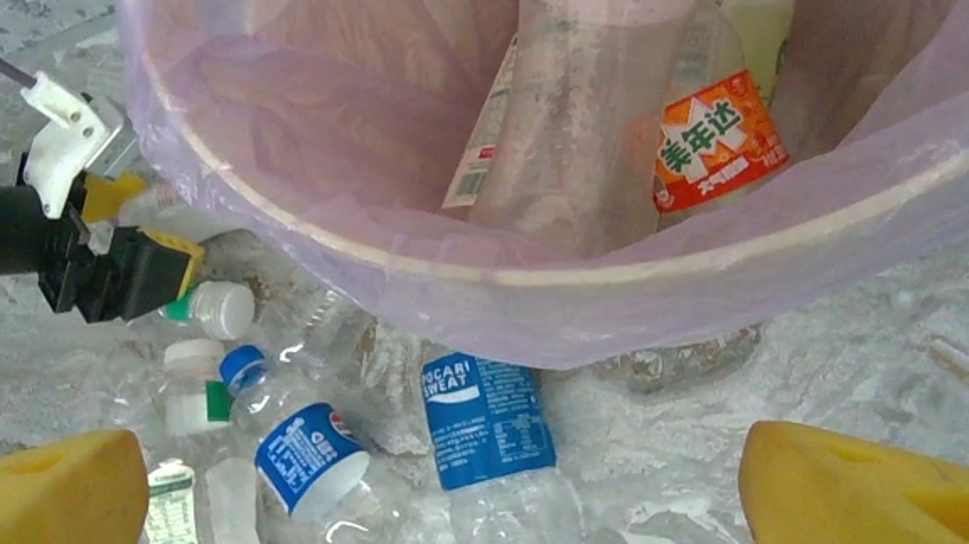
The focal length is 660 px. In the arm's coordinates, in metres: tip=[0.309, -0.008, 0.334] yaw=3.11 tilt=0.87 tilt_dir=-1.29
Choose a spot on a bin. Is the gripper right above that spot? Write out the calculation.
Bin: at (401, 245)
Spot straight below the gripper: (637, 459)
Offset right in the image ~ -0.016 m
Offset up in the image ~ 0.041 m
Image right, in the arm's axes = (cos(yaw), sin(yaw)) = (cos(3.11), sin(3.11)) = (-1.000, 0.032)
Image up, in the arm's axes = (-sin(yaw), cos(yaw)) = (-0.032, -1.000)
Move = offset right * image right + offset up * image up = -0.016 * (-1.000, 0.032) + 0.041 * (-0.032, -1.000) = (0.015, -0.042) m
Target = tip + move = (0.309, -0.008) + (0.015, -0.042) = (0.324, -0.050) m
Length of the move = sqrt(0.015**2 + (-0.042)**2) = 0.045 m
Lined up (within 0.02 m)? 0.045 >= 0.02, so no
